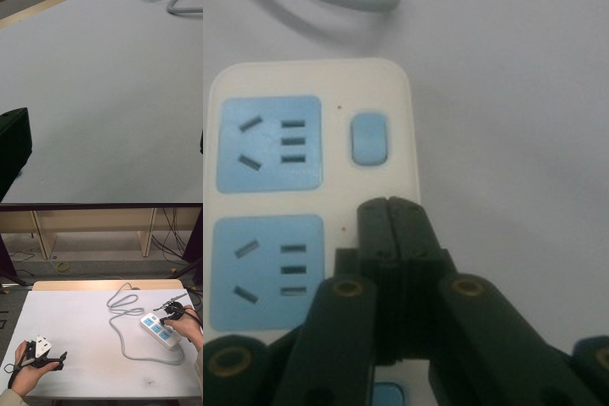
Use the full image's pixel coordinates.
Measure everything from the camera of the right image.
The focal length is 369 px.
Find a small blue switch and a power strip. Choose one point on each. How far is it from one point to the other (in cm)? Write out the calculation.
Small blue switch: pixel (371, 138), depth ≈ 12.1 cm
Power strip: pixel (310, 76), depth ≈ 12.8 cm
Offset across the image ≈ 3.1 cm
Depth offset = 12.8 - 12.1 = 0.7 cm
Straight-line distance = √(offset across the image² + depth offset²) = √(3.1² + 0.7²) = 3.2 cm
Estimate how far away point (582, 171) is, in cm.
15.1
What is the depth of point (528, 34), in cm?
16.7
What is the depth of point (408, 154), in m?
0.121
